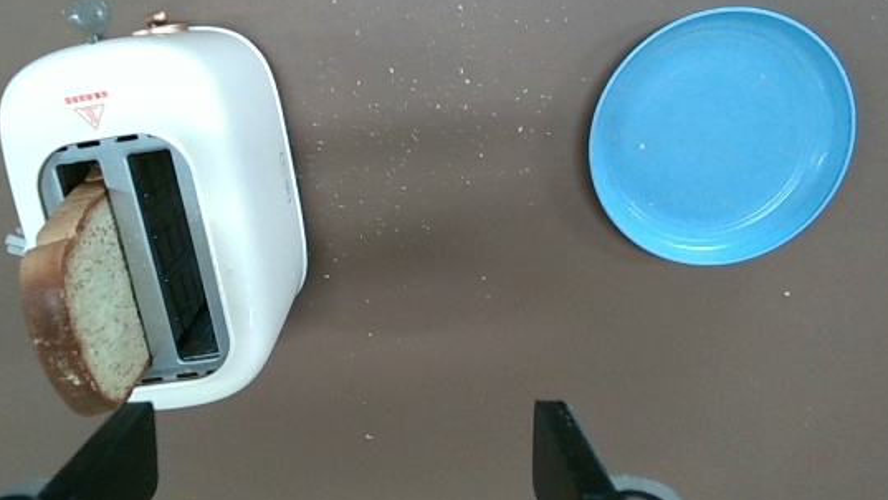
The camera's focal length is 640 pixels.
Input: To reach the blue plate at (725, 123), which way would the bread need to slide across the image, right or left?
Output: Right
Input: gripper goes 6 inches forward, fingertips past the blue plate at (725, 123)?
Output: No
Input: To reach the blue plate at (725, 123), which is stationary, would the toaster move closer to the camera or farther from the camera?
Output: Farther
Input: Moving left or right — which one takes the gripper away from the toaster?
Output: Right
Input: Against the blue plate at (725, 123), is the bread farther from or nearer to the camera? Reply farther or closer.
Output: Closer
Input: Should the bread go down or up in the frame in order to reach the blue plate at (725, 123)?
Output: Up
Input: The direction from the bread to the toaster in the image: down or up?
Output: Up
